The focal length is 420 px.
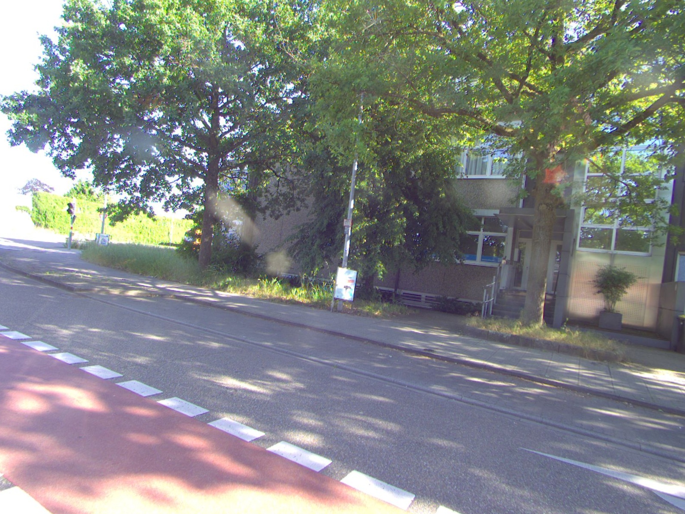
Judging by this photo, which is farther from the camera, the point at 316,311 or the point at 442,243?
the point at 442,243

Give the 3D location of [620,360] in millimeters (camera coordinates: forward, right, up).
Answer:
(9113, 5880, -2103)

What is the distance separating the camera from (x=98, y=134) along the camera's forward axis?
1548cm

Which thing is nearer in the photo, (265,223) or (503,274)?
(503,274)

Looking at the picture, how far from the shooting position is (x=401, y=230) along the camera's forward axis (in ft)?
45.0

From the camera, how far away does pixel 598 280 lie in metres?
16.7

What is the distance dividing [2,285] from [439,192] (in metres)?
13.0

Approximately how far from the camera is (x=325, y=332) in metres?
9.24

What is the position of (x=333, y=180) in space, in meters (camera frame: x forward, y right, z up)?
(13.38, -0.30, 2.31)

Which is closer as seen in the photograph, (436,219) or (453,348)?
(453,348)

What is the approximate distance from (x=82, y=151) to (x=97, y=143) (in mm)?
612

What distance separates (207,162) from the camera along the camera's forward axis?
1964 centimetres

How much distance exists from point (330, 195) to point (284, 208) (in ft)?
27.0

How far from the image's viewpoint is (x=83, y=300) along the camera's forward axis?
32.7 ft

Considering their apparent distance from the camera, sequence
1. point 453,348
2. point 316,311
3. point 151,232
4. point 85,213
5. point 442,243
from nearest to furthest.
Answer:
point 453,348, point 316,311, point 442,243, point 85,213, point 151,232

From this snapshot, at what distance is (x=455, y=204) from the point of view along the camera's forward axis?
14.6m

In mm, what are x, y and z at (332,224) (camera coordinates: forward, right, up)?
(15303, -388, 1113)

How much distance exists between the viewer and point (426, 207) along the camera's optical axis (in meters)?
17.4

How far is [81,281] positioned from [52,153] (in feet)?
16.5

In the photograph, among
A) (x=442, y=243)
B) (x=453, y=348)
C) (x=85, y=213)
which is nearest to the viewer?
(x=453, y=348)

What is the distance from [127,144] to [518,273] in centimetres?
1690

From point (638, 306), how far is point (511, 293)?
4.51 meters

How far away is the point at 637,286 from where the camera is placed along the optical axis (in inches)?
632
